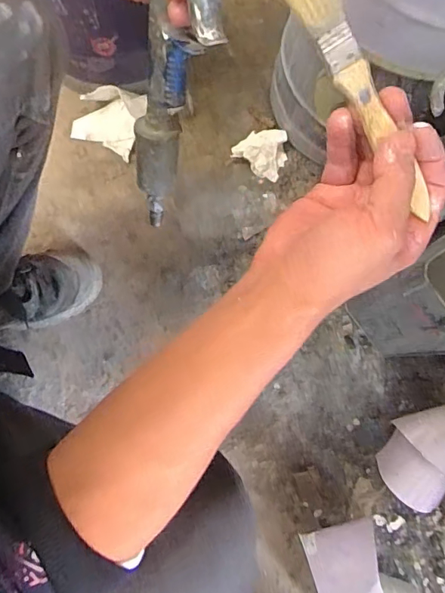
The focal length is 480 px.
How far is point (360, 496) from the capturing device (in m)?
0.628

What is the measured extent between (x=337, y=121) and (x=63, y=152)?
565mm

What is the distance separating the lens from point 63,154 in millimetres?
717

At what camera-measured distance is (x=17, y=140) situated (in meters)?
0.383

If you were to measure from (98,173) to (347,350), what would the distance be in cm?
43.9

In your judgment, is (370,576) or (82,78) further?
(82,78)

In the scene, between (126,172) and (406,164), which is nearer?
(406,164)

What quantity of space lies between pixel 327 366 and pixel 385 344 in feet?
0.292

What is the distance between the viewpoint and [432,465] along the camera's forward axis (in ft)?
1.830

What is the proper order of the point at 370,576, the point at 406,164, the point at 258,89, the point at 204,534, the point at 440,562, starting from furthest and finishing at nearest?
the point at 258,89 > the point at 440,562 > the point at 370,576 > the point at 204,534 > the point at 406,164

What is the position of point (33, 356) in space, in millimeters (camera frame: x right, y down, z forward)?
(-256, 81, 657)

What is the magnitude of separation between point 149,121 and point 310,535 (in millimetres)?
529

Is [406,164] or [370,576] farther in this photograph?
[370,576]

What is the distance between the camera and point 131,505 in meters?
0.264

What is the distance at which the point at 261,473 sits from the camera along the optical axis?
64.1cm

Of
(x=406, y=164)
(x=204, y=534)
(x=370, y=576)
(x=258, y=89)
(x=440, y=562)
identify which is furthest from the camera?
(x=258, y=89)

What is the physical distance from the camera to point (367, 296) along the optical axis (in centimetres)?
55.4

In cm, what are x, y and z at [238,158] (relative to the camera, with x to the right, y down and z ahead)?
(2.4, -20.8, 70.8)

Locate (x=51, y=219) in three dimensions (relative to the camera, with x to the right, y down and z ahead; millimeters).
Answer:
(-241, -110, 674)

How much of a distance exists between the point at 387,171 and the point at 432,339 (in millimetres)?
305

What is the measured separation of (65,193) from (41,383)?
0.876ft

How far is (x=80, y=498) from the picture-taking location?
265 millimetres

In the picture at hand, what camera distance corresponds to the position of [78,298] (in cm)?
64.2
